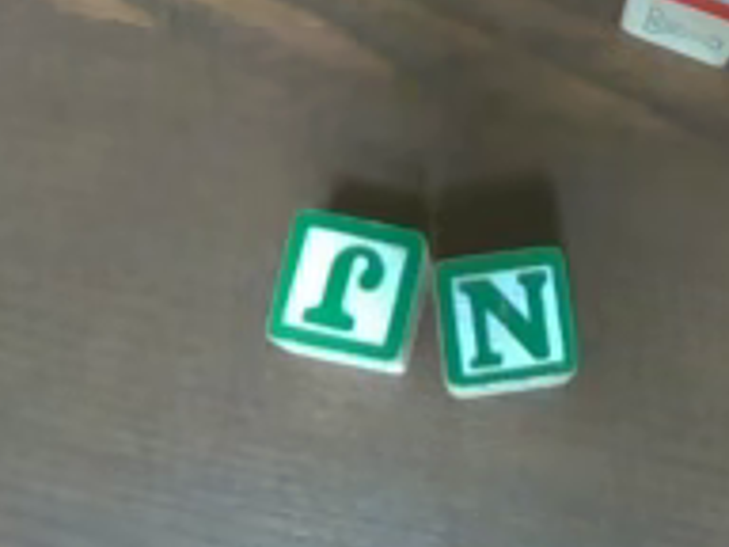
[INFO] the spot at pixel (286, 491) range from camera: 303 mm.
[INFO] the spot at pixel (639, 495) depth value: 294 mm.
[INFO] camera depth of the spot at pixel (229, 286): 313 mm.
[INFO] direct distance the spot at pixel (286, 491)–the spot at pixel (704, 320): 109 mm.
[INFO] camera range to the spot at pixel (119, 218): 319 mm.
